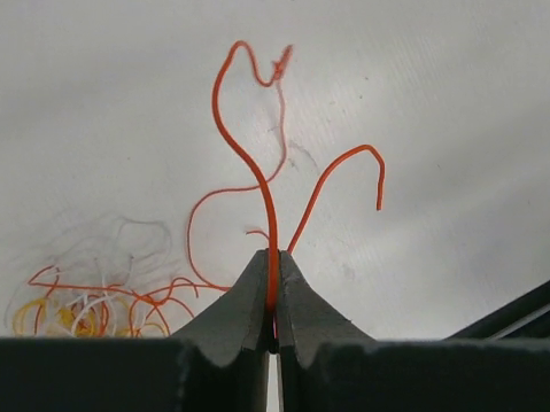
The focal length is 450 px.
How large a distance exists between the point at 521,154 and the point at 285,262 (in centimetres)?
39.7

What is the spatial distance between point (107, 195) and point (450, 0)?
1.147 ft

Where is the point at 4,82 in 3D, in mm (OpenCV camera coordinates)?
(-213, -98, 352)

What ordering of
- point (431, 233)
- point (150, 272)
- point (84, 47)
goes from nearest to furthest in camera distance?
1. point (84, 47)
2. point (150, 272)
3. point (431, 233)

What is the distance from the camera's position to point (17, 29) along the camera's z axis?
0.35m

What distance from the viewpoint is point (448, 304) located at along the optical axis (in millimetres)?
451

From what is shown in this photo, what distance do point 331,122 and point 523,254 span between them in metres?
0.24

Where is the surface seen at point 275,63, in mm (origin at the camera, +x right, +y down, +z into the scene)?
(0, -122, 386)

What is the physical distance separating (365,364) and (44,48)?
39.7 cm

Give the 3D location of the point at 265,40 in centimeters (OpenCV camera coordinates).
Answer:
(-0.8, -14.0, 38.2)

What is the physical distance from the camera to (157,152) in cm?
38.0

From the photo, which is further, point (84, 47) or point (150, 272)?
point (150, 272)

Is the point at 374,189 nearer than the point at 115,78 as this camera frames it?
No

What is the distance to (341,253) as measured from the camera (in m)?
0.42

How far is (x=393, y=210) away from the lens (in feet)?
1.40

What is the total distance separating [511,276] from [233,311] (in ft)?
1.47

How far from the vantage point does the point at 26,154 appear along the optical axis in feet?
1.19

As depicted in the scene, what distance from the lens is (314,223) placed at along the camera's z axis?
414 mm

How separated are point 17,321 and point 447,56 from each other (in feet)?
1.46

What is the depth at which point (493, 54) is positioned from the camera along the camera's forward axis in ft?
1.38

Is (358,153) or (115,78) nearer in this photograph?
(115,78)

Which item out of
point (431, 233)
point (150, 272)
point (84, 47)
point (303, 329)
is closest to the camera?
point (303, 329)

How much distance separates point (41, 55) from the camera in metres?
0.35
